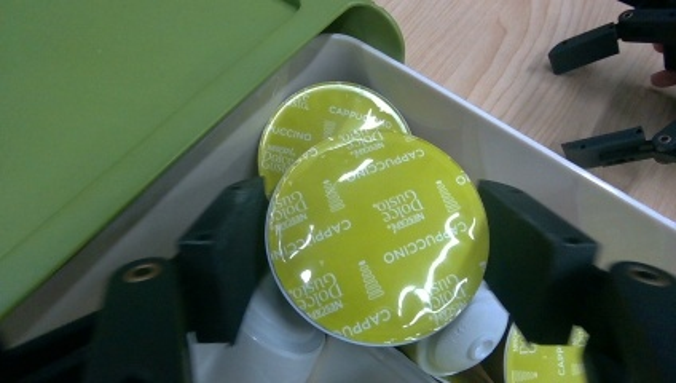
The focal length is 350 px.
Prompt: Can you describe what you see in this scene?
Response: My black gripper fingers are on either side of a coffee capsule with a shiny yellow-green lid, above an open white container holding more capsules. A green lid or tray is at the upper left, and the container rests on a light wood-grain surface. Part of another black gripper or mechanical device is visible at the upper right.

Prompt: Please report the distance between the lens and point (565, 310).
Response: 0.069 meters.

Prompt: Can you tell how far the capsule located at (377, 240) is from the camera?
Response: 0.074 meters.

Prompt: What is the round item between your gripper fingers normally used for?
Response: Making cappuccino in a coffee machine

Prompt: Depth estimate for the box located at (517, 157), please.
Response: 0.102 meters.

